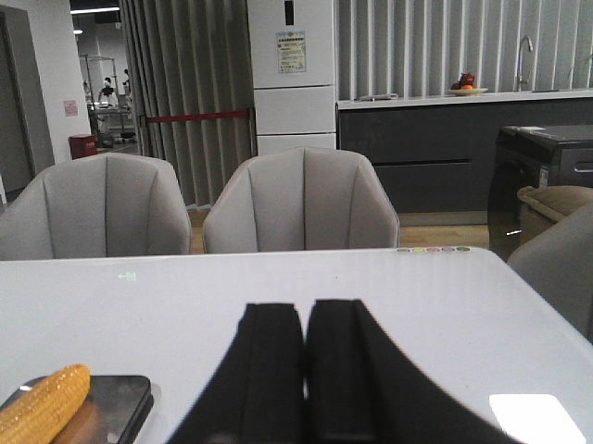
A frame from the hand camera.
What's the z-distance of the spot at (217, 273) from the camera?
The spot at (217, 273) sits about 82.3 centimetres away.
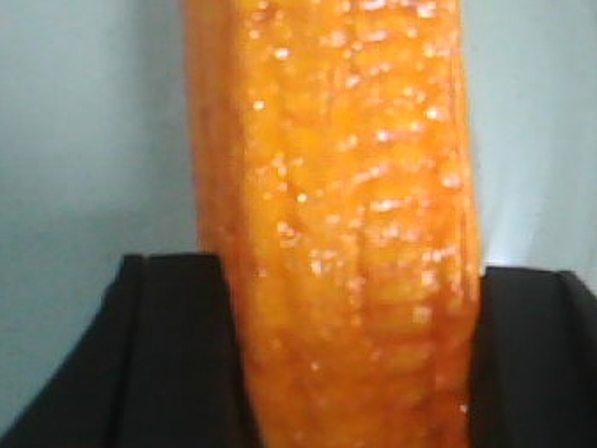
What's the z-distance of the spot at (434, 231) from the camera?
The spot at (434, 231) sits about 10.3 centimetres away.
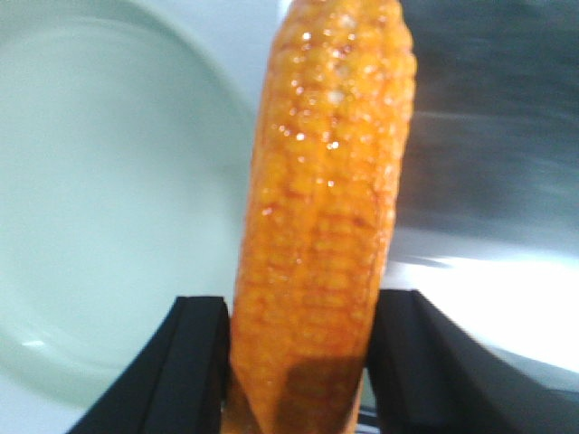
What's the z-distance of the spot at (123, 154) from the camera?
The spot at (123, 154) sits about 21.4 centimetres away.
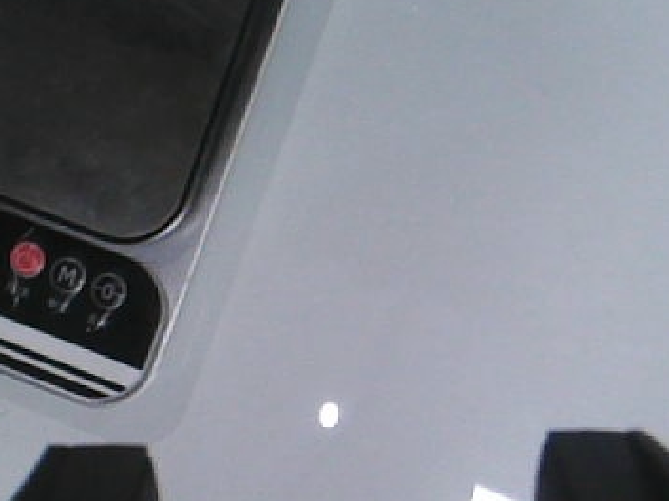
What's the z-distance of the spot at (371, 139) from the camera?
The spot at (371, 139) sits about 32.0 centimetres away.
